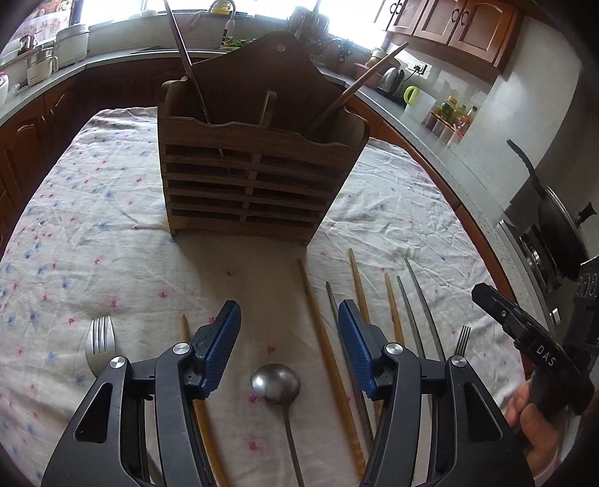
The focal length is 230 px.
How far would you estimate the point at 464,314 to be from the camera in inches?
9.82

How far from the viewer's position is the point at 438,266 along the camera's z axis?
0.962ft

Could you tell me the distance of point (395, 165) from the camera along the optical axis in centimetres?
47.1

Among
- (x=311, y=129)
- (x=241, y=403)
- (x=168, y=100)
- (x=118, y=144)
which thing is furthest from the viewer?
(x=118, y=144)

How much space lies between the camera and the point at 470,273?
31.2cm

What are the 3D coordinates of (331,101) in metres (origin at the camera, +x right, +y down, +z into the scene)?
(0.039, -0.129, 0.175)

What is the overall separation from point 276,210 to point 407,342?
0.611 feet

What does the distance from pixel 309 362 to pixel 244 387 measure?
55mm

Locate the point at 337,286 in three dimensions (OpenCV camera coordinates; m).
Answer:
(0.049, 0.040, 0.220)

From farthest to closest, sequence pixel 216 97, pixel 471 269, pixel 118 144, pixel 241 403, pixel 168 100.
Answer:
pixel 471 269
pixel 118 144
pixel 216 97
pixel 241 403
pixel 168 100

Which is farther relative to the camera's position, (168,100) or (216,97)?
(216,97)

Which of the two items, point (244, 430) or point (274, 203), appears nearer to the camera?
point (244, 430)

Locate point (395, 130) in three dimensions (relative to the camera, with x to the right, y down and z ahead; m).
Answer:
(0.371, -0.400, 0.669)

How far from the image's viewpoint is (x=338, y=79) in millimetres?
953

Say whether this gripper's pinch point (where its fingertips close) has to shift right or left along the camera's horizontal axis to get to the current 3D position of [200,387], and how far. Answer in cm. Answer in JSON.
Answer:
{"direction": "left", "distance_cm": 2.9}

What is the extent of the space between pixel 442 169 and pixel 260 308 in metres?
0.60

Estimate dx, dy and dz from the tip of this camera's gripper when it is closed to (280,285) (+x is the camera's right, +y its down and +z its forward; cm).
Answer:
(-0.7, 0.0, 7.3)

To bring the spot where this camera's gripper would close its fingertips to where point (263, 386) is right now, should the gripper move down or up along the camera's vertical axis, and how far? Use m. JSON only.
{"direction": "down", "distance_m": 0.067}

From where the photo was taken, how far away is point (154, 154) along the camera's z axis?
26.5cm

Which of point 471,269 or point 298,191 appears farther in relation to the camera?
point 471,269

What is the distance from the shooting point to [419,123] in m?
0.84

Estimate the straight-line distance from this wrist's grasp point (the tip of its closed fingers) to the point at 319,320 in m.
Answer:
0.07

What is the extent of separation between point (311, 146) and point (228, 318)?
12.2cm

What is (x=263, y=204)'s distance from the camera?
0.637 feet

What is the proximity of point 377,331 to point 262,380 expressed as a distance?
102 millimetres

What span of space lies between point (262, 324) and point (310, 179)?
0.12m

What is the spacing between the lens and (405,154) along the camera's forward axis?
0.53 metres
